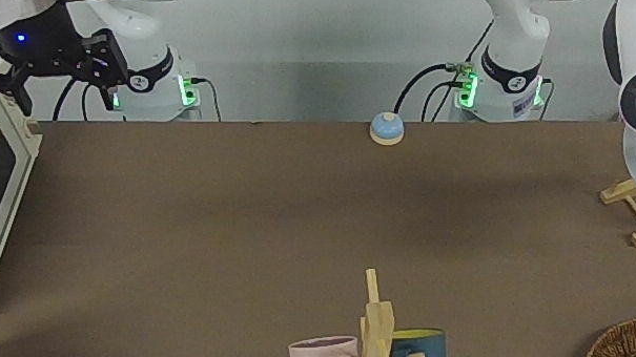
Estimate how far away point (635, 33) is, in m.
0.69
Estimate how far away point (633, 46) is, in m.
0.69
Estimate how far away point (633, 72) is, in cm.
67.5
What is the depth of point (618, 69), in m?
0.72
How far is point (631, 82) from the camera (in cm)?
67.4
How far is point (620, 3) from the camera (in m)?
0.71
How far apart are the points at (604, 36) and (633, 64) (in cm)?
6.7
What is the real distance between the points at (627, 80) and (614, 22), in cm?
7.7
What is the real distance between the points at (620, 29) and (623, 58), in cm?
3.2
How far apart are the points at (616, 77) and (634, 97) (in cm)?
6.8
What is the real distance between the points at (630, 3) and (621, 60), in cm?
6.0
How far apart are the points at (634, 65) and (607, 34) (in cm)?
6.8
